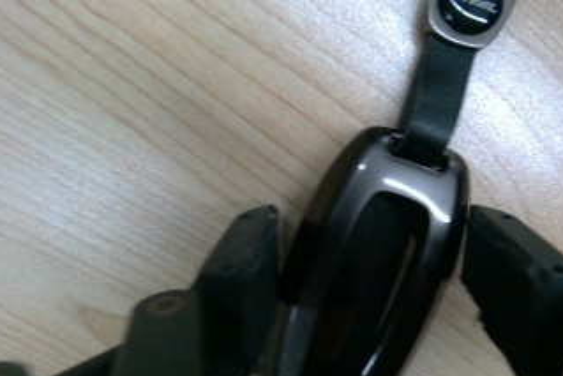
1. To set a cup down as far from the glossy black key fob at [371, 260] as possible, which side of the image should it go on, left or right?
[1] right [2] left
[2] left
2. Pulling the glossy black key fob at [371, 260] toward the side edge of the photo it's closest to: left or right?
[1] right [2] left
[1] right
